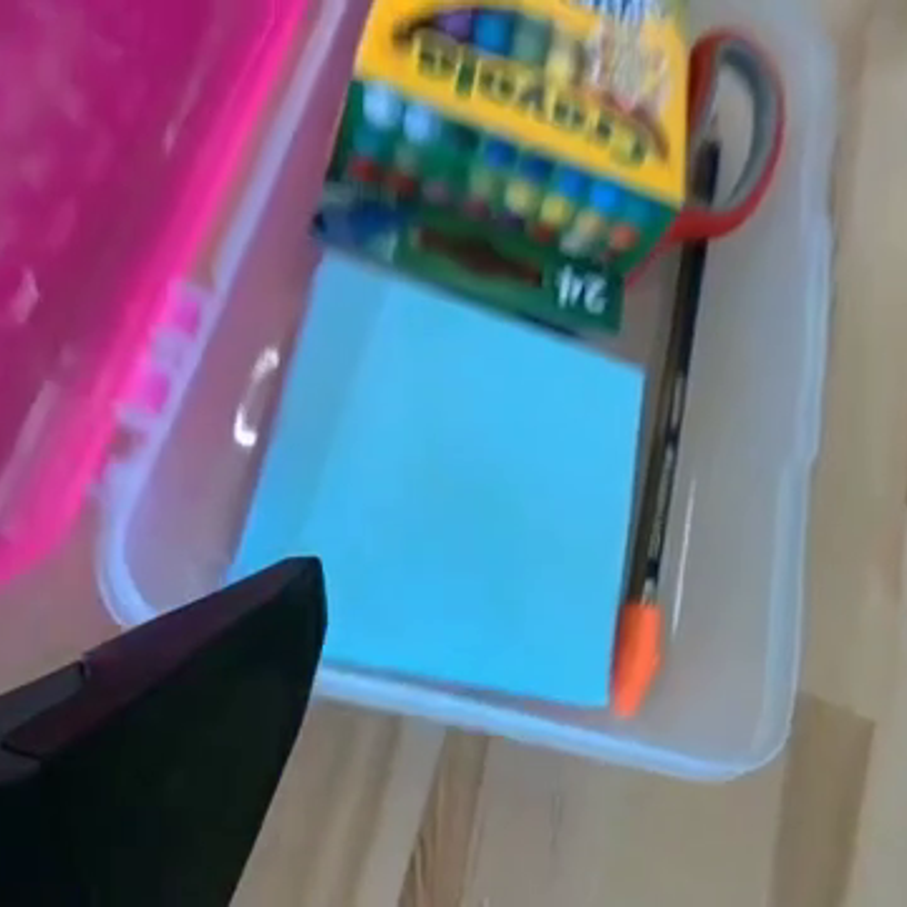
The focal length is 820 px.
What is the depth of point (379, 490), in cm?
15.8
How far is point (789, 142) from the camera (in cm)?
23.2
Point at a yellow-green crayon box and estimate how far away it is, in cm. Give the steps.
Location: (505, 190)
Edge pixels: (331, 166), (684, 166)
Apparent size = 684 - 331 = 353 px
True size ~ 7.5 cm
Depth = focal length * true size / apparent size = 820 * 7.5 / 353 = 17.4 cm
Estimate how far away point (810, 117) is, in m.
0.232
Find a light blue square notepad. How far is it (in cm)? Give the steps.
Location: (449, 467)
Edge pixels: (410, 673), (507, 318)
Apparent size = sqrt((507 - 410)**2 + (673 - 318)**2) = 368 px
True size ~ 7.7 cm
Depth = focal length * true size / apparent size = 820 * 7.7 / 368 = 17.2 cm
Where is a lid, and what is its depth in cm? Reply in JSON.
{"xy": [1, 152], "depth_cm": 15.1}
